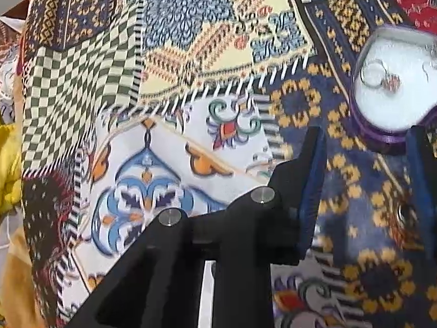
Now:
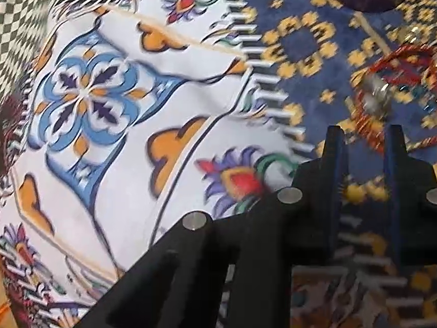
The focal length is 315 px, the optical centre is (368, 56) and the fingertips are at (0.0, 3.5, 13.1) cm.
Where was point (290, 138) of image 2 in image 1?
[322, 263]
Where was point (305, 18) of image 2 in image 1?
[335, 160]
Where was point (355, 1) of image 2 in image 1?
[378, 147]
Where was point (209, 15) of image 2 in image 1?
[251, 146]
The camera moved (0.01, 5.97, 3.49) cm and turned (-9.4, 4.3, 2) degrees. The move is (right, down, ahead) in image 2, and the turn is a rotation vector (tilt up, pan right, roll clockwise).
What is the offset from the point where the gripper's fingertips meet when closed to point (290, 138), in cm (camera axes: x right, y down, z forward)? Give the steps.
Match in image 1: (322, 263)
Lens distortion: too large to triangulate
Estimated depth: about 13.8 cm
Right of the camera: about -3.6 cm
Down from the camera: about 3.7 cm
From the fingertips = (right, down, depth) - fingertips = (-3.6, 3.7, 13.8) - (0.0, 3.5, 13.1) = (-3.6, 0.2, 0.7) cm
Between the fingers? maybe
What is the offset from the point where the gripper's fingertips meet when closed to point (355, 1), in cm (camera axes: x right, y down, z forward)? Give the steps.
Match in image 1: (378, 147)
Lens distortion: small
Corrected for the turn = (378, 147) rotated by (9.4, -4.3, -2) degrees = (357, 93)
Disparity in y = 93 - 1 = 92 px
Pixels from centre = 93 - 56 = 37 px
Depth = (focal length * move down - pixels from centre * move ahead) / disparity = (315 * 5.97 - 37 * 3.49) / 92 = (1880.55 - 129.13) / 92 = 1751.42 / 92 = 19.0 cm
Right of the camera = (x - centre x) * depth / focal length = (355 - 368) * 19.0 / 315 = -0.8 cm
Down from the camera = (y - centre y) * depth / focal length = (1 - 56) * 19.0 / 315 = -3.3 cm
From the fingertips = (right, down, depth) - fingertips = (-0.8, -3.3, 19.0) - (0.0, 3.5, 13.1) = (-0.8, -6.8, 5.9) cm
Between the fingers? no
